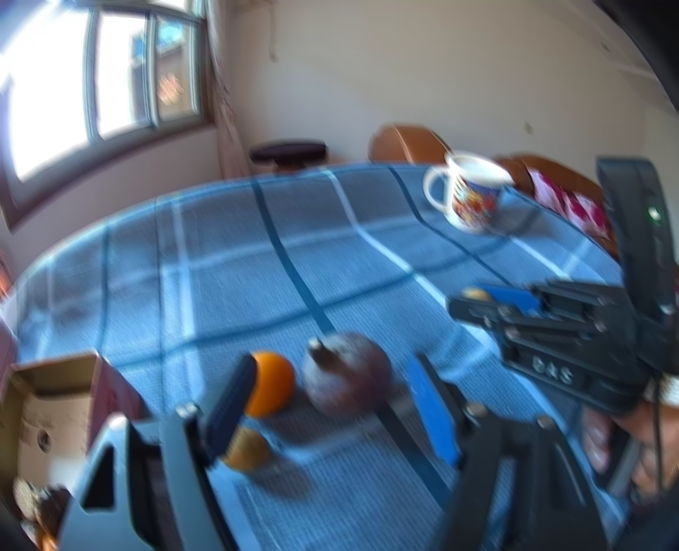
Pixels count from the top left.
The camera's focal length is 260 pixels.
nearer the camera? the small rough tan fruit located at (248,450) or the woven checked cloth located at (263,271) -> The small rough tan fruit.
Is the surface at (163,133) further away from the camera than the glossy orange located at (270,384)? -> Yes.
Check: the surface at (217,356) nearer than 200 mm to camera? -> Yes.
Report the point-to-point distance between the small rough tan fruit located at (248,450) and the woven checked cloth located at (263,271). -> 171 mm.
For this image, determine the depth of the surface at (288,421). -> 139 mm.
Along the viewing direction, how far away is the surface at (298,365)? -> 170 mm.
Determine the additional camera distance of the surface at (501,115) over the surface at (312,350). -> 1523 mm.
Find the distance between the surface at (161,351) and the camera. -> 172 mm.
